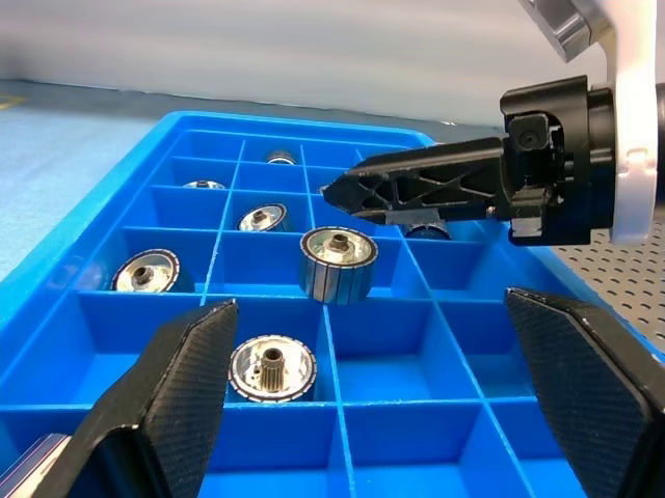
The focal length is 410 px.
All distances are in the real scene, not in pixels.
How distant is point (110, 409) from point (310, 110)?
1.942 ft

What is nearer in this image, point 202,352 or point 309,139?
point 202,352

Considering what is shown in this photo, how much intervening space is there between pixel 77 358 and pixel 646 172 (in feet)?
0.712

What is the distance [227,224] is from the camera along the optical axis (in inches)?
9.15

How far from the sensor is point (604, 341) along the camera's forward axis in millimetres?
70

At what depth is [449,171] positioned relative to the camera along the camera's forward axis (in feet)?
0.518

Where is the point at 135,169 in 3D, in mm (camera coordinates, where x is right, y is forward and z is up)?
(-113, 232, 47)

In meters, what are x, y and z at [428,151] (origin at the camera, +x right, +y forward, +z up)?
(0.039, 0.168, 0.041)

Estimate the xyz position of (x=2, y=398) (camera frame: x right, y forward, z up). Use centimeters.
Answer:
(-9.7, 11.8, -4.3)

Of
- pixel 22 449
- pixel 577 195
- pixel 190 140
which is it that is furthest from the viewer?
pixel 190 140

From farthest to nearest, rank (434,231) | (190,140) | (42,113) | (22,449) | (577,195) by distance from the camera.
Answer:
(42,113)
(190,140)
(434,231)
(577,195)
(22,449)

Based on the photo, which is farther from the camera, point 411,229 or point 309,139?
point 309,139

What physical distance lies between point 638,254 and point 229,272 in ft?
1.157

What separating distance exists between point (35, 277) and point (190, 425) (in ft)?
0.356

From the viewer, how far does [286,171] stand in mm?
304

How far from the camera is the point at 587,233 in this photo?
0.499ft

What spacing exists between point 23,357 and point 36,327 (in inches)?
0.49

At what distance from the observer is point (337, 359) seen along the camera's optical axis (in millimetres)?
199

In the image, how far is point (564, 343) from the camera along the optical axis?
79mm

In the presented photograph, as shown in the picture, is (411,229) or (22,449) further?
(411,229)

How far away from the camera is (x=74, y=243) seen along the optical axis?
16.4cm

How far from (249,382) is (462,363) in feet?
0.265

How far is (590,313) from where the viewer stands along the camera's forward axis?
78mm
